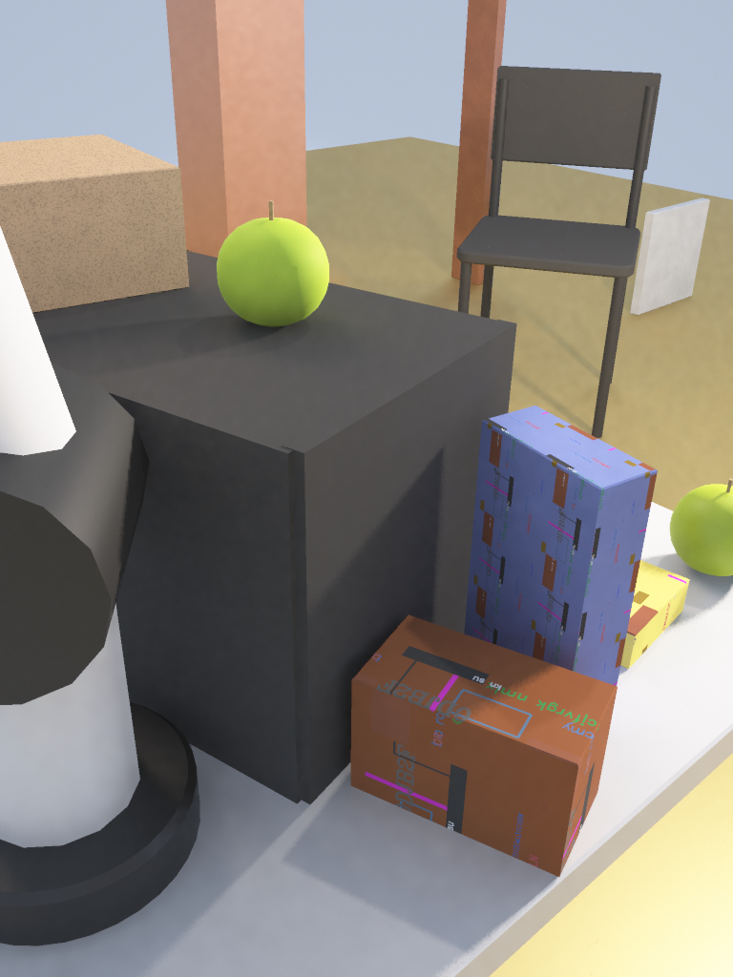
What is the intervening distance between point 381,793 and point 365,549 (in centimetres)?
13.7

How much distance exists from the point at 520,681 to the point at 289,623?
4.84 inches

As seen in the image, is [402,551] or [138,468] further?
[402,551]

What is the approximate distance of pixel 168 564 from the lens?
48.4cm

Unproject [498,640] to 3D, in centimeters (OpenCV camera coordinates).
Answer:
(7.9, 9.0, 56.4)

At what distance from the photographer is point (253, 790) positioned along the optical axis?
20.19 inches

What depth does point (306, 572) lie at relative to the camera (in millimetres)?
432

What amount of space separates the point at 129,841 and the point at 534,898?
0.638 feet

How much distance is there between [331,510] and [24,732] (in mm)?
162

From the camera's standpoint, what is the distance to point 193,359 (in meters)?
0.49

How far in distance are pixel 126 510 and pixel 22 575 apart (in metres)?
0.06

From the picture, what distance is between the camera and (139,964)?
0.42 metres

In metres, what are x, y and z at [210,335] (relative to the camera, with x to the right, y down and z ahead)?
(-0.086, -0.085, 0.525)

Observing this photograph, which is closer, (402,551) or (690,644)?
(402,551)

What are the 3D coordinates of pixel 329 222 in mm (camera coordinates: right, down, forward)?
(-173, -1251, 4471)

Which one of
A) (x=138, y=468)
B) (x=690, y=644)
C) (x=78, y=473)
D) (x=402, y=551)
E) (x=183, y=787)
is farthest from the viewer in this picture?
(x=690, y=644)

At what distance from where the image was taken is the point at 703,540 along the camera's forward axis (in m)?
0.67

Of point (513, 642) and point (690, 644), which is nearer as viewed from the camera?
point (513, 642)

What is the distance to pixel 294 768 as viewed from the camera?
1.619ft

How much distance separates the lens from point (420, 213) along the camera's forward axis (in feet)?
15.31

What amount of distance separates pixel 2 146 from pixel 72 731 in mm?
397

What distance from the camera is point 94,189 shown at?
1.775ft

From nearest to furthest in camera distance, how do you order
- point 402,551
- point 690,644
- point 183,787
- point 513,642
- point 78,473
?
point 78,473, point 183,787, point 402,551, point 513,642, point 690,644
